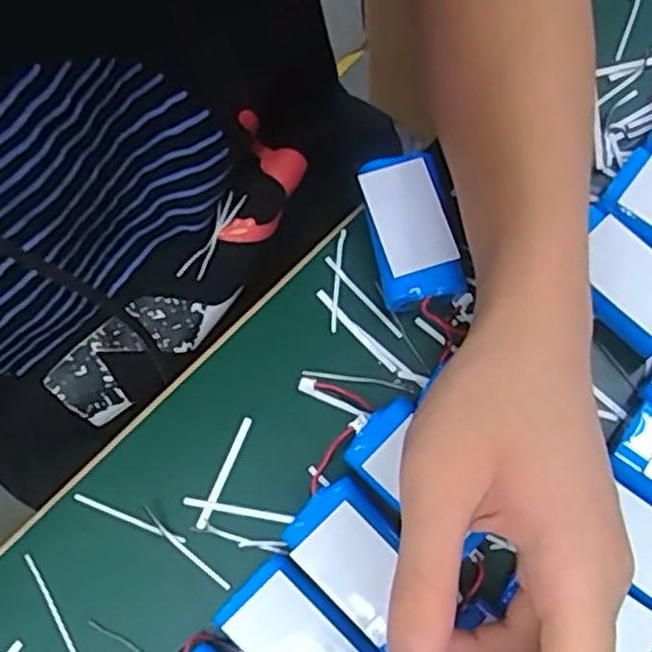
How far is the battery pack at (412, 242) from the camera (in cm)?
31.6
